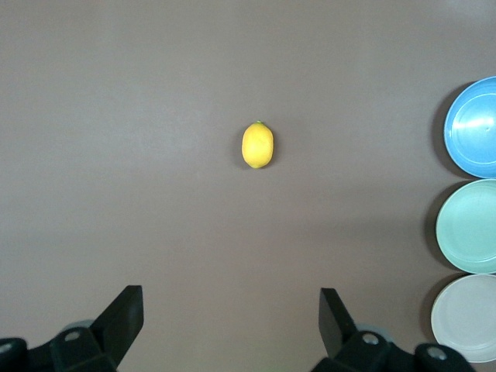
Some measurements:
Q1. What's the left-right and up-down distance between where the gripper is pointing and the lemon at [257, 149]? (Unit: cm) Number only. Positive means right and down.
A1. (+2.3, -10.2)

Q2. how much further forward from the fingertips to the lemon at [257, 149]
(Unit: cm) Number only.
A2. 41.0

